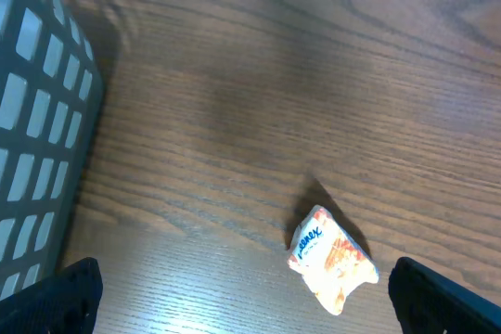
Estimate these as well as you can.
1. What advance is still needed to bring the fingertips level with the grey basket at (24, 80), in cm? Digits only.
8.2
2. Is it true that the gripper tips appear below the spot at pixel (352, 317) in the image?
no
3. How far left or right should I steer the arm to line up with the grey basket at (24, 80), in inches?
left: 4.3
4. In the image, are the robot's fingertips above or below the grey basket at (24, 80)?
below
